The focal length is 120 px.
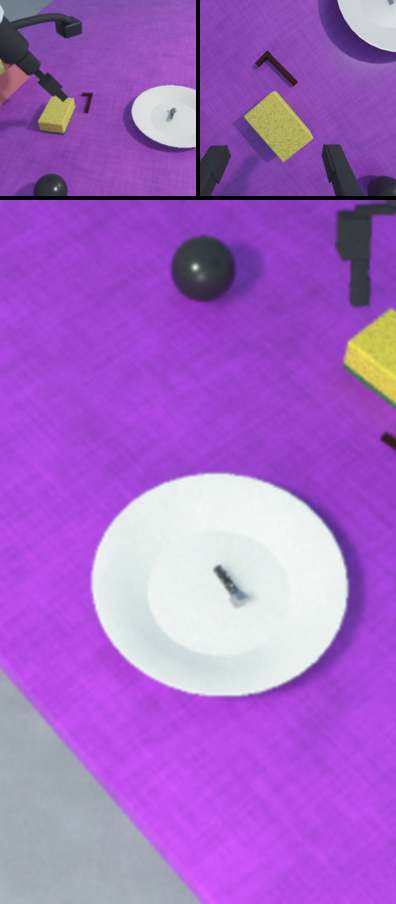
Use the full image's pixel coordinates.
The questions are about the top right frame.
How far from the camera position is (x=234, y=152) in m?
0.205

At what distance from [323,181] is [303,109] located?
0.425 feet

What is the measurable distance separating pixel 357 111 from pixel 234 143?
0.695 feet

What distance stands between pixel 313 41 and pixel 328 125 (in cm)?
13.9

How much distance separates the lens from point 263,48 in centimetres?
19.6

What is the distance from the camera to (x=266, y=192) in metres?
0.213

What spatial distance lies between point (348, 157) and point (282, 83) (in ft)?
0.546

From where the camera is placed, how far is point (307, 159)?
21.3 cm

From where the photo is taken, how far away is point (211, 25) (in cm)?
18.8

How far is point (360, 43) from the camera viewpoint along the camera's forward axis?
0.674 feet

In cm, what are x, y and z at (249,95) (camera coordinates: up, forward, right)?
(0.4, 20.0, -8.1)

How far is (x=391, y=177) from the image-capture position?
19.9cm

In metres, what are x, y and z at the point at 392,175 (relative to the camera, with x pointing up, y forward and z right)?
(-0.131, 0.224, 0.158)

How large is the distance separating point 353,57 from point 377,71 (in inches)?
1.74

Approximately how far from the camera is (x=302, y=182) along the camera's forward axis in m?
0.216

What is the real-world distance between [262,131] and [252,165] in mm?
84

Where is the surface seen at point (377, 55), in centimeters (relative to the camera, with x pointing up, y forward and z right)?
(6.6, 20.9, 12.5)

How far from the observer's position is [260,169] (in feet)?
0.688
